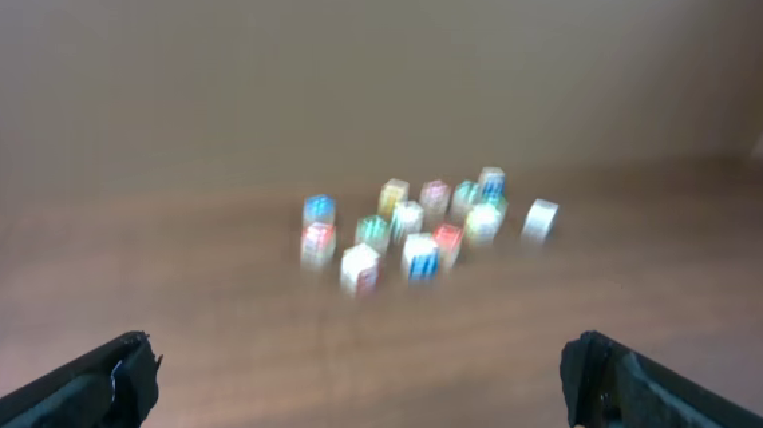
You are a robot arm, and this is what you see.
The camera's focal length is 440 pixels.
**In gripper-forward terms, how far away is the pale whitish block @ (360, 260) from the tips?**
Roughly 31.5 cm

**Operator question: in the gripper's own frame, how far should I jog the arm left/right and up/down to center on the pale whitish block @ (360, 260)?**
Left 0.6 cm / down 18.8 cm

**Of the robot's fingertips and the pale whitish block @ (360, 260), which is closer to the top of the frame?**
The pale whitish block @ (360, 260)

